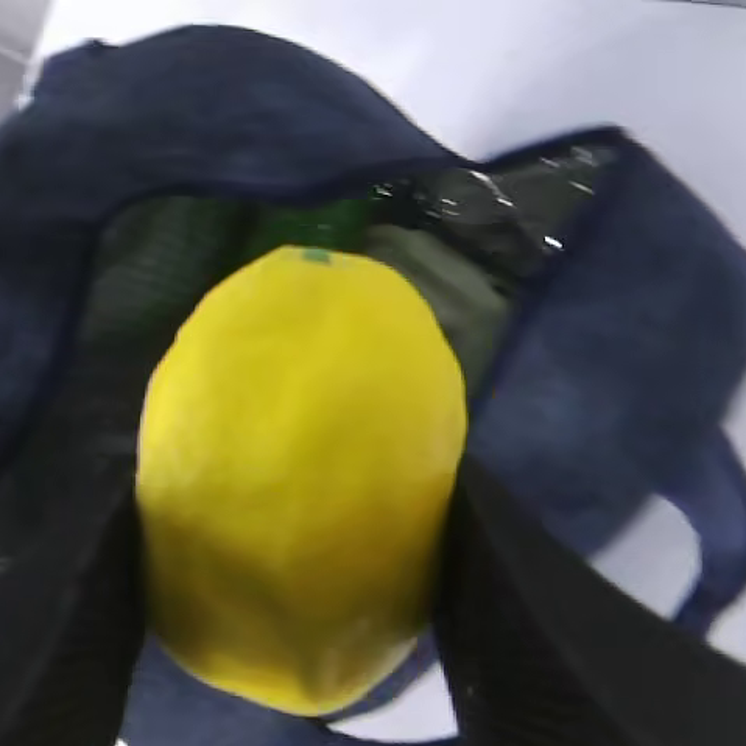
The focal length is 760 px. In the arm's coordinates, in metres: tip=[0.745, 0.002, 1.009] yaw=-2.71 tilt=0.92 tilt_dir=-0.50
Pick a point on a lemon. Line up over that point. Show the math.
Lemon: at (302, 469)
Spot straight below the gripper: (641, 529)
Offset right in the image ≈ 0.020 m (as if seen from straight overhead; perspective puts the point's pixel left of the landing spot)
Offset up in the image ≈ 0.002 m
Image right, in the arm's axes = (cos(yaw), sin(yaw)) = (cos(-2.71), sin(-2.71)) = (-0.908, -0.418)
Image up, in the arm's axes = (-sin(yaw), cos(yaw)) = (0.418, -0.908)
Move = offset right × image right + offset up × image up = 0.020 × (-0.908, -0.418) + 0.002 × (0.418, -0.908) = (-0.017, -0.010) m
New position = tip + move = (0.745, 0.002) + (-0.017, -0.010) = (0.728, -0.008) m
Length of the move = √((-0.017)² + (-0.010)²) = 0.01972 m
Lined up before moving (within 0.02 m)? 0.01972 < 0.02, so yes
